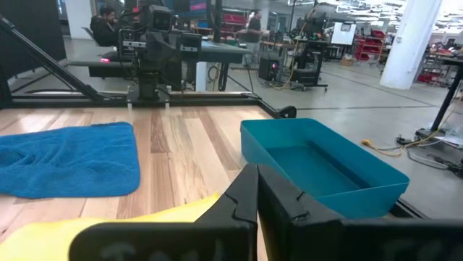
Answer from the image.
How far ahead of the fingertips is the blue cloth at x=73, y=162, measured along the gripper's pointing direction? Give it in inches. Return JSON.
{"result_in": 10.4}

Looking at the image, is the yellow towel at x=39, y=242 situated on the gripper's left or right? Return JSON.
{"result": "left"}

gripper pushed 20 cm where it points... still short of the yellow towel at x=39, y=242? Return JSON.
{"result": false}

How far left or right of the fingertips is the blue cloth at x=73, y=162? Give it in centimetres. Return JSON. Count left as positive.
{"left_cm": 28.7}

